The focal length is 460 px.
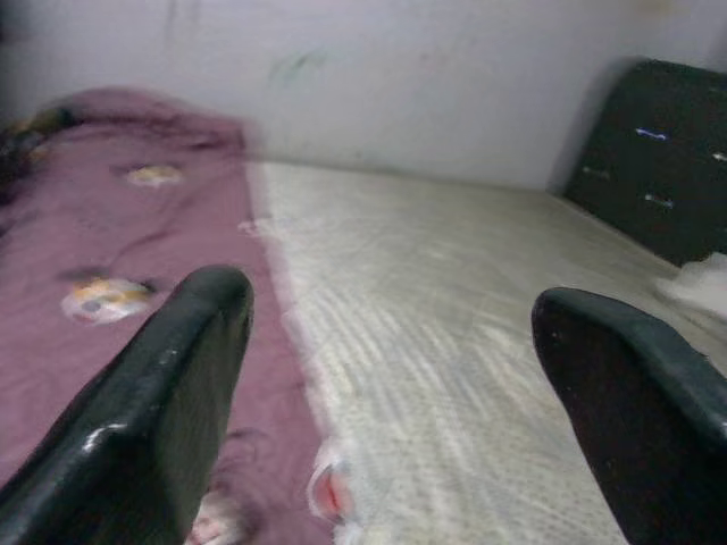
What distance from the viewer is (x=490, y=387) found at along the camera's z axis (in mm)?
725

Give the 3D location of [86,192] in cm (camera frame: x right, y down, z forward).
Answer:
(-55.2, -15.4, 90.1)

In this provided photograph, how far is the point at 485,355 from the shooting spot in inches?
31.29

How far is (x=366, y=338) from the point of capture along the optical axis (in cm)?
76.1

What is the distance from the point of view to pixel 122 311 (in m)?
0.658

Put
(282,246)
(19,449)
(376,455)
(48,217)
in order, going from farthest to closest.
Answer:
(282,246) > (48,217) > (376,455) > (19,449)

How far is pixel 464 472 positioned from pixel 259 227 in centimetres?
66.3

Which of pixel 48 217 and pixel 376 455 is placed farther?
pixel 48 217

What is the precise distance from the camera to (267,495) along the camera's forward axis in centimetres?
45.2

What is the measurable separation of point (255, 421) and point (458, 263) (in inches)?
27.08

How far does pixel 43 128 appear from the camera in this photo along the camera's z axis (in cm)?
108.3

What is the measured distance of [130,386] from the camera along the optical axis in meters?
0.061

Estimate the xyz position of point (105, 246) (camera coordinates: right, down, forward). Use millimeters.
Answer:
(-443, -40, 774)

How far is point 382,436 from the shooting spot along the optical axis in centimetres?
59.3

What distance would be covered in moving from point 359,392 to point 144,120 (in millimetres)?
935

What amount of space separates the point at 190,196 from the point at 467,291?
630 millimetres

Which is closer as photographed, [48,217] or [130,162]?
[48,217]

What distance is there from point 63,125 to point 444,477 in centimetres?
115.1

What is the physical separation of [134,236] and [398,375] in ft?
1.715

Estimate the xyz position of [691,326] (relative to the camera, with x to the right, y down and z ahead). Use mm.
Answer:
(791, 137, 1120)

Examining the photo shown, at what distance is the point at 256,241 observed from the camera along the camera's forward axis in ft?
2.991

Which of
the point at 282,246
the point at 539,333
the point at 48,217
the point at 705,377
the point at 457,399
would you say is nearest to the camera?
the point at 705,377

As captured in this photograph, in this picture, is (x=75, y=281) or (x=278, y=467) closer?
(x=278, y=467)
